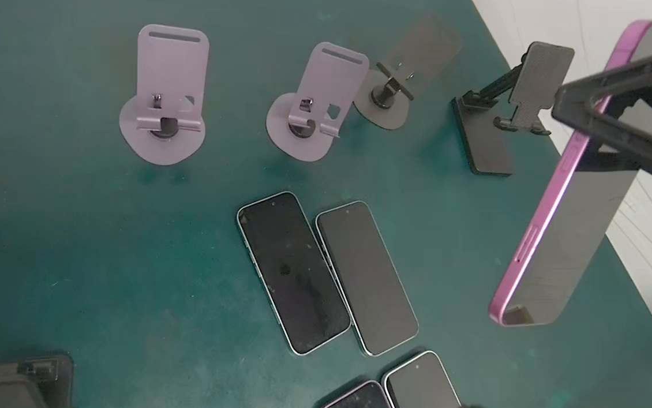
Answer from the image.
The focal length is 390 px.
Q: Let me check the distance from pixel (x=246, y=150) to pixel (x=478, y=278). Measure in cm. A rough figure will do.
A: 31 cm
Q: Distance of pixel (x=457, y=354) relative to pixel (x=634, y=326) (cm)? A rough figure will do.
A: 29 cm
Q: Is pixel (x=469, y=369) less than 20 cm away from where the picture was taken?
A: No
